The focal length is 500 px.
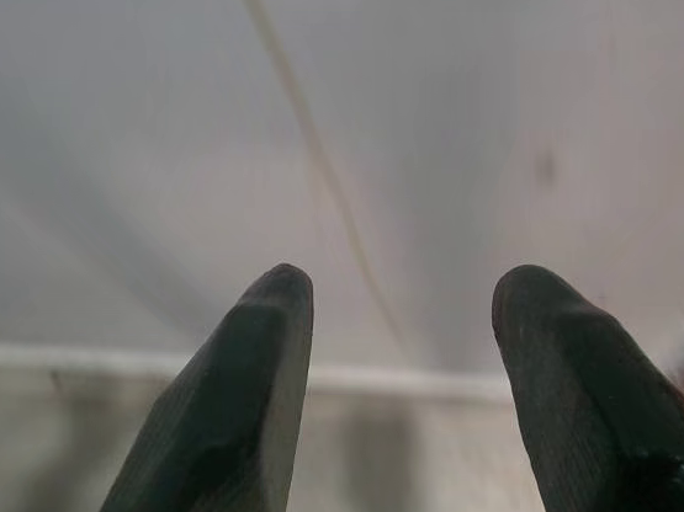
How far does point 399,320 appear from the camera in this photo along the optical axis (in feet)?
1.530

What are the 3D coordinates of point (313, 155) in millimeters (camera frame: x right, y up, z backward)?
(-16, 58, -290)

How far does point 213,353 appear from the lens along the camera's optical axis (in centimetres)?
6.7

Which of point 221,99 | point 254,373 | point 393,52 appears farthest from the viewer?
point 221,99

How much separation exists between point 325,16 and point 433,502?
571 millimetres

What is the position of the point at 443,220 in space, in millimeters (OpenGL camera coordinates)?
(67, 23, -326)

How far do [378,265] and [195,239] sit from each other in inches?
5.58

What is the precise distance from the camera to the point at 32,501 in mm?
828

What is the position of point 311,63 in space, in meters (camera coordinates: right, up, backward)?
(-0.014, 0.090, -0.235)

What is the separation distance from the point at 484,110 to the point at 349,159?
0.267 ft

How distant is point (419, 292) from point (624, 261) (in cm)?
15.4

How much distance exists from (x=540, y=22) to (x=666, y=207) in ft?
0.507

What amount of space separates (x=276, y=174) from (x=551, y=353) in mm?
254

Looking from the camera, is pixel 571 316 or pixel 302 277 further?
pixel 302 277

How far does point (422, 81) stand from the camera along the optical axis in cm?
23.4

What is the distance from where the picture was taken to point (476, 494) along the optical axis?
59.5cm

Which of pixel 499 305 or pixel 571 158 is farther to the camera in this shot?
pixel 571 158

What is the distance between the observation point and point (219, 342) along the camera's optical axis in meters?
0.069

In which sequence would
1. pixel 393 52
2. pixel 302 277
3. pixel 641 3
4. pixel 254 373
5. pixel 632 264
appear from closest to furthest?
pixel 254 373 < pixel 302 277 < pixel 641 3 < pixel 393 52 < pixel 632 264

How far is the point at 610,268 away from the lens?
34.7cm

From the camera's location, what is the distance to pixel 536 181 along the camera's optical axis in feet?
0.925

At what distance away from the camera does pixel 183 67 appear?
246 mm

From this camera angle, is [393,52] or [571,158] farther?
[571,158]
